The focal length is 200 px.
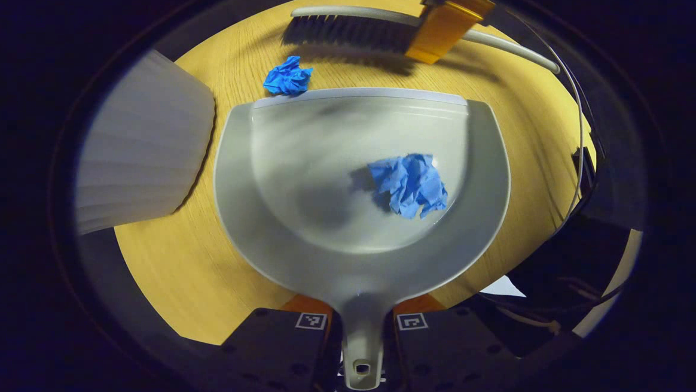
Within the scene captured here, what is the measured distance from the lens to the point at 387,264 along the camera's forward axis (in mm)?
128

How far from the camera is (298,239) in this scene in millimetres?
146

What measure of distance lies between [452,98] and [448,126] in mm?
34

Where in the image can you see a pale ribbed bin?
[140, 148]

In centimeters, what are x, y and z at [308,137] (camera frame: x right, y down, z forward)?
(-3.2, -5.3, 14.6)

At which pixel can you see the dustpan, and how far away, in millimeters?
[361, 255], 141 millimeters

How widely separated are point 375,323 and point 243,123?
7.63 inches

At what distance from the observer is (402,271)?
0.118 m

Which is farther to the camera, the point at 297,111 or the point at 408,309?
the point at 297,111

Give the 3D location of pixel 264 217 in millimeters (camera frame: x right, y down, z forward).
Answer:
(-67, 19, 141)

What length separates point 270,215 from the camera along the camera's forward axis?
0.482ft

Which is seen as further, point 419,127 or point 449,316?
point 419,127

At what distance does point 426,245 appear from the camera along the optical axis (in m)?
0.132

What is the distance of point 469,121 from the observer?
132 mm

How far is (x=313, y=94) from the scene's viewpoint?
5.46 inches

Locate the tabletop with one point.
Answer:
[176,267]

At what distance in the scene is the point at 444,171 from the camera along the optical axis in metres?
0.140

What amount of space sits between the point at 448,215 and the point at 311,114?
0.478 ft
